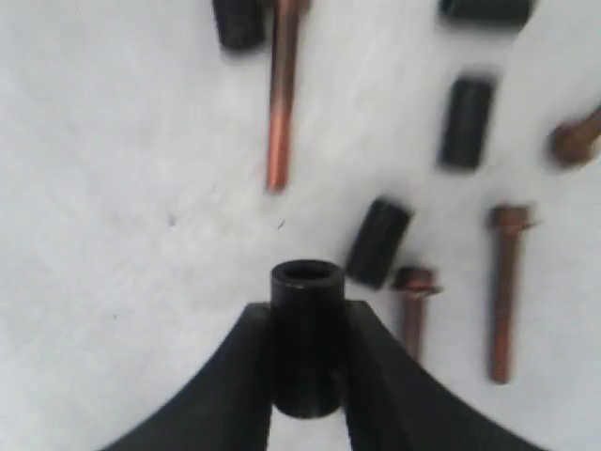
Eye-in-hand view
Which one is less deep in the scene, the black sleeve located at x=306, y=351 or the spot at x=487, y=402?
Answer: The black sleeve located at x=306, y=351.
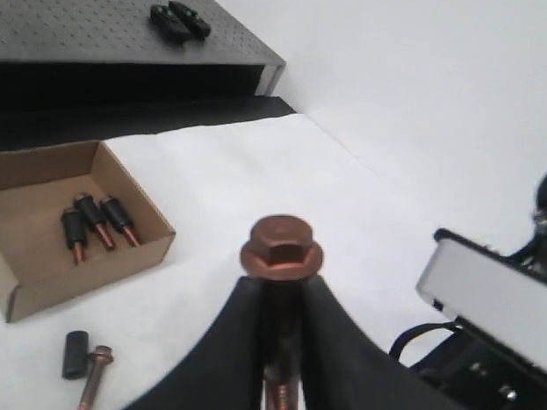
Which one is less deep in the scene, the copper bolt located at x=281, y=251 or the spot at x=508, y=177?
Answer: The copper bolt located at x=281, y=251.
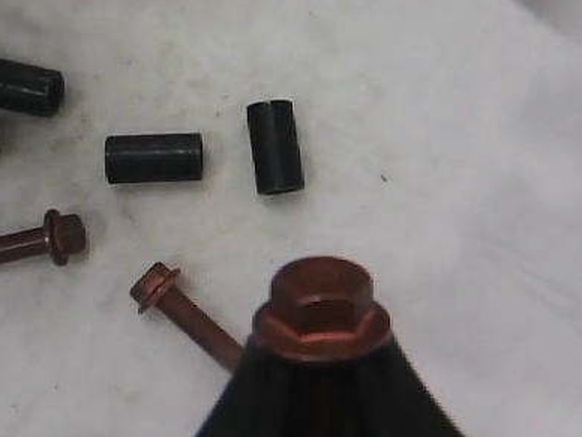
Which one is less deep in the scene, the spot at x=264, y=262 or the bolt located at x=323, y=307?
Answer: The bolt located at x=323, y=307.
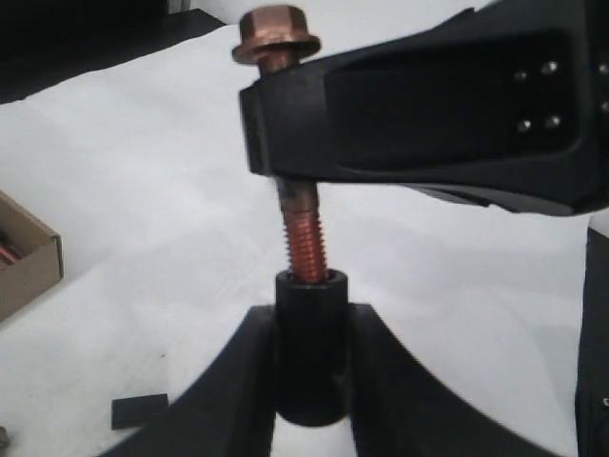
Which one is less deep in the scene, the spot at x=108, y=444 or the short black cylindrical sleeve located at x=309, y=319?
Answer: The short black cylindrical sleeve located at x=309, y=319.
